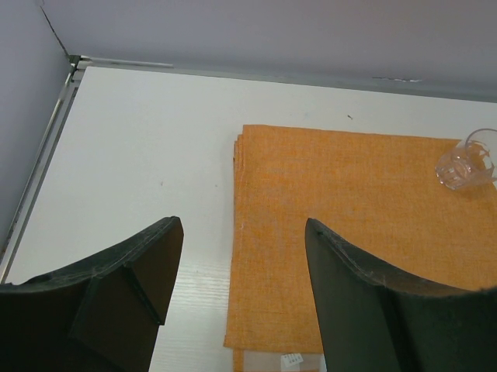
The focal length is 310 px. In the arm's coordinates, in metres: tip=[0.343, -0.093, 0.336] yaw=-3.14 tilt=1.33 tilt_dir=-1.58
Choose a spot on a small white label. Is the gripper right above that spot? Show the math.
Small white label: at (290, 359)
Spot straight below the gripper: (235, 293)
Error right in the picture: about 0.076 m
Error up in the picture: about -0.082 m
Picture right, in the arm's axes = (cos(yaw), sin(yaw)) = (cos(-3.14), sin(-3.14)) = (-1.000, -0.002)
Picture up, in the arm's axes = (-sin(yaw), cos(yaw)) = (0.002, -1.000)
Move = error right * picture right + error up * picture up = 0.076 * (-1.000, -0.002) + (-0.082) * (0.002, -1.000) = (-0.076, 0.082) m
New position = tip + move = (0.343, -0.093) + (-0.076, 0.082) = (0.267, -0.011) m
Length of the move = sqrt((-0.076)^2 + 0.082^2) = 0.112 m
Lined up (within 0.02 m)? 0.112 >= 0.02, so no
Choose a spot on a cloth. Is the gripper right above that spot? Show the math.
Cloth: at (371, 186)
Spot straight below the gripper: (235, 293)
Error right in the picture: about 0.224 m
Error up in the picture: about 0.180 m
Picture right, in the arm's axes = (cos(yaw), sin(yaw)) = (cos(-3.14), sin(-3.14)) = (-1.000, -0.002)
Picture up, in the arm's axes = (-sin(yaw), cos(yaw)) = (0.002, -1.000)
Move = error right * picture right + error up * picture up = 0.224 * (-1.000, -0.002) + 0.180 * (0.002, -1.000) = (-0.224, -0.180) m
New position = tip + move = (0.343, -0.093) + (-0.224, -0.180) = (0.119, -0.273) m
Length of the move = sqrt((-0.224)^2 + (-0.180)^2) = 0.287 m
Lined up (within 0.02 m)? 0.287 >= 0.02, so no
